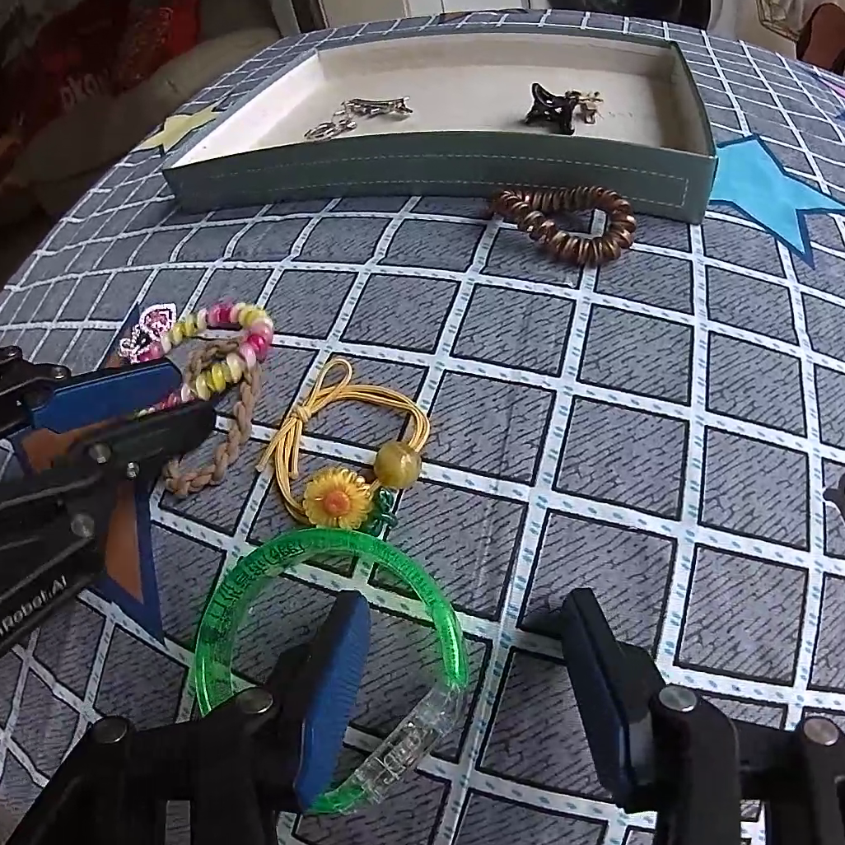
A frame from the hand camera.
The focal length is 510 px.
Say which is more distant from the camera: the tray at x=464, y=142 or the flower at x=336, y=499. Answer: tray
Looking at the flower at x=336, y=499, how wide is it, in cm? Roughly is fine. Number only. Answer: 2
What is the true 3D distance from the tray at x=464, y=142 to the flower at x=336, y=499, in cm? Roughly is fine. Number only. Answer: 16
